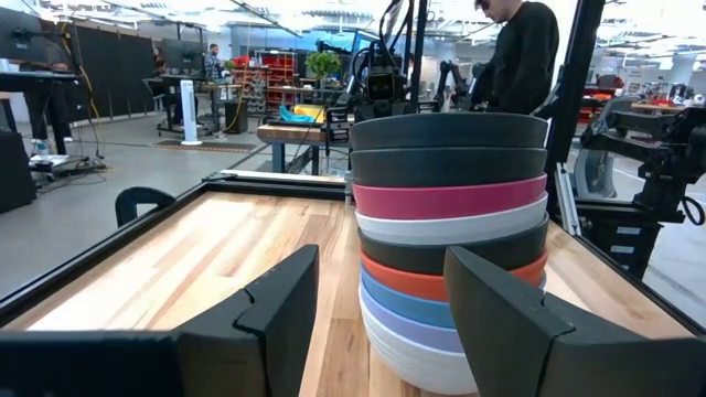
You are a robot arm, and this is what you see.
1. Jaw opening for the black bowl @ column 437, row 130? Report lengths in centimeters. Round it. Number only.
2
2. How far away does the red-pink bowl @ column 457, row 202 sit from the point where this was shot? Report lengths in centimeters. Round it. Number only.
21
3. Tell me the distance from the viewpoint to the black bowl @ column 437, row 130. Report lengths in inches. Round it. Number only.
8
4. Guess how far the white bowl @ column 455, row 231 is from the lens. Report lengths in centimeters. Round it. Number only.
22
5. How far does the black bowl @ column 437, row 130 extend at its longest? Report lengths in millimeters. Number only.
129
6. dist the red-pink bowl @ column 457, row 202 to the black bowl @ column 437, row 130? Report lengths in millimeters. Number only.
45
